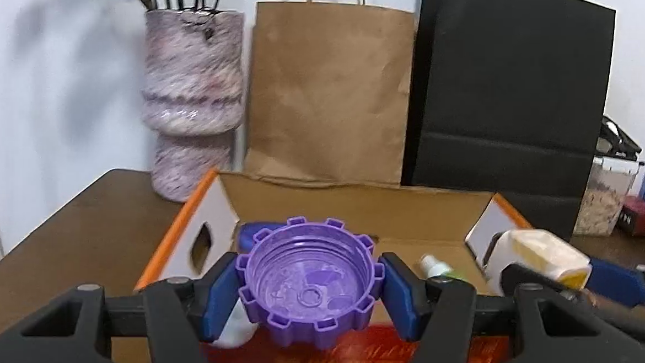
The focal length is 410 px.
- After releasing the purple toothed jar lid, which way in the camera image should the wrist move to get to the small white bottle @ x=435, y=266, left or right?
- Right.
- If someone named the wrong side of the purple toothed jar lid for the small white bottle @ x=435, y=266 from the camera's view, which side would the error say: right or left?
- Left.
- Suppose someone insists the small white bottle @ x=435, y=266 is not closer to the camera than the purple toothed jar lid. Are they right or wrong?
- Right.
